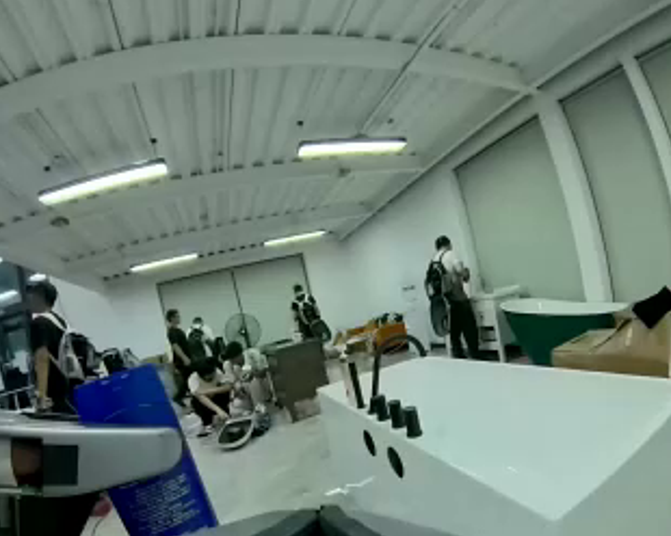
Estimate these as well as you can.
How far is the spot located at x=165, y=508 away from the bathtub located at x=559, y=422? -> The distance is about 3.1 ft.
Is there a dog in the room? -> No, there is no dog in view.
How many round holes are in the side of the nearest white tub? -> Two
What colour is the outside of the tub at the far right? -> Dark green
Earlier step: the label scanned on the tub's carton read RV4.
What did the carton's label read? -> The carton's label read RV4.
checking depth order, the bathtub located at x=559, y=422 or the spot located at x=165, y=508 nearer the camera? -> The spot located at x=165, y=508 is closer to the camera.
